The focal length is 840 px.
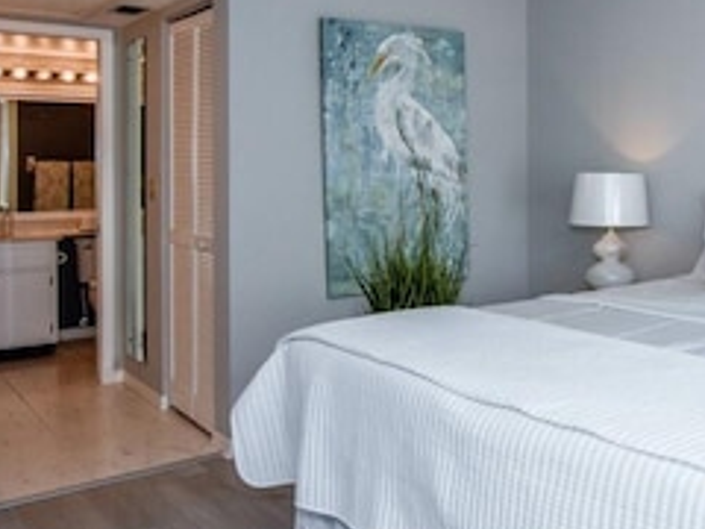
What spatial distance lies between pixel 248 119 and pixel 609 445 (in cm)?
288

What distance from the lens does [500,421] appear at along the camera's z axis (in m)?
1.90

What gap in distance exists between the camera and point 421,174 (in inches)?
180

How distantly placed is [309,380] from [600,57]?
8.69ft

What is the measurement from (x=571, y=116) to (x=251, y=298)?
1974mm

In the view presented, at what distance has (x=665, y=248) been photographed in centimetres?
412

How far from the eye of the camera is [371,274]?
440cm

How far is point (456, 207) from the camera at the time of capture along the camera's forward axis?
15.4ft

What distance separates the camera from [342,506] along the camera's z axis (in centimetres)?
255

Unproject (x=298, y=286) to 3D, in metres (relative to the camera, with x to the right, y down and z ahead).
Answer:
(-0.22, 0.09, 4.32)

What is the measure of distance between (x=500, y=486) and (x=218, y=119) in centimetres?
279

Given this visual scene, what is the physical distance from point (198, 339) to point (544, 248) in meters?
1.92

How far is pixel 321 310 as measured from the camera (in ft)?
14.4

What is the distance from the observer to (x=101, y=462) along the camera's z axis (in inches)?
168

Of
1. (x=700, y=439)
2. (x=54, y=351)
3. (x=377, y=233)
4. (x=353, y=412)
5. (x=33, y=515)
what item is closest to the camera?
(x=700, y=439)

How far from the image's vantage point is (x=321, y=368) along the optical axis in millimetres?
2657

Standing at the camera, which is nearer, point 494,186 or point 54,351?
point 494,186

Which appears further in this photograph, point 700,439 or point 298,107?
point 298,107

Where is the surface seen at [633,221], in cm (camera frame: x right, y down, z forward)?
(138, -20, 400)

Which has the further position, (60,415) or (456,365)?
(60,415)

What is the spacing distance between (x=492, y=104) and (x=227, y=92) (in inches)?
60.7

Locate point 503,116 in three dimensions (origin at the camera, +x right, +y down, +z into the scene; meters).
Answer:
(0.89, -0.87, 4.88)

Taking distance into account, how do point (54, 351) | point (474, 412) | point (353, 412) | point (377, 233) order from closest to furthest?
point (474, 412), point (353, 412), point (377, 233), point (54, 351)
